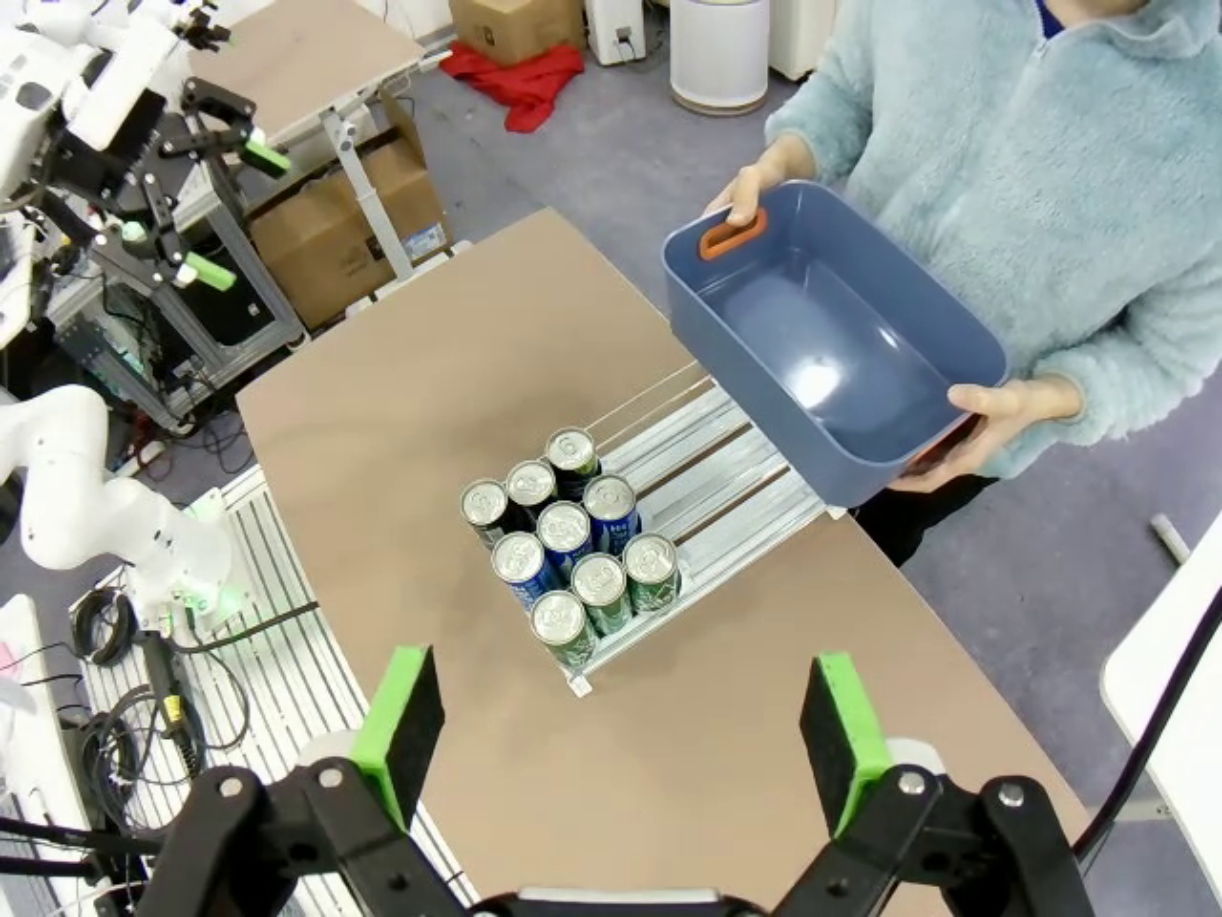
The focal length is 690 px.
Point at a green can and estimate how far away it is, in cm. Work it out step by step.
Position in the image: (600, 581)
Endpoints: (585, 603), (628, 577)
Size in the image = sqrt((628 - 585)^2 + (603 - 577)^2) = 50 px
Physical size ≈ 4.6 cm
Distance = focal length * physical size / size in the image = 690 * 4.6 / 50 = 63.5 cm
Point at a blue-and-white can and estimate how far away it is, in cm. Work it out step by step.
Position in the image: (520, 562)
Endpoints: (506, 581), (544, 553)
Size in the image = sqrt((544 - 506)^2 + (581 - 553)^2) = 47 px
Physical size ≈ 4.6 cm
Distance = focal length * physical size / size in the image = 690 * 4.6 / 47 = 67.5 cm
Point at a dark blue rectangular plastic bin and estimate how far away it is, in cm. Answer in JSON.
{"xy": [808, 314], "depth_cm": 64.3}
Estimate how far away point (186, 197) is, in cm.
149.6
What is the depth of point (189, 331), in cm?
175.6
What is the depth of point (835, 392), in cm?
60.2
